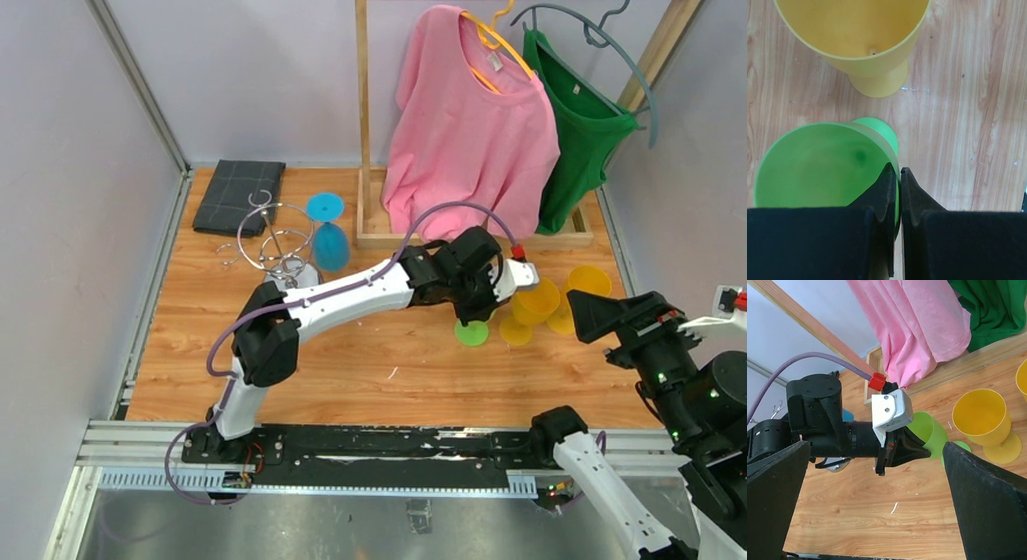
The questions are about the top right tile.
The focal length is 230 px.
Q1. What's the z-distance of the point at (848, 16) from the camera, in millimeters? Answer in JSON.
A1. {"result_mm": 189}

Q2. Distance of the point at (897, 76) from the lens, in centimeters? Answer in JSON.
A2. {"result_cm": 28.0}

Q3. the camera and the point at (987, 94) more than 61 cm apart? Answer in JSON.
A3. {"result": false}

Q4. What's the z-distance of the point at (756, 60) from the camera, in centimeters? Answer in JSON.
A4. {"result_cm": 28.4}

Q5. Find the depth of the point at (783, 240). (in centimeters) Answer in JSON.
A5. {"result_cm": 3.3}

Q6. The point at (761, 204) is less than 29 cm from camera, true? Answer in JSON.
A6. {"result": true}

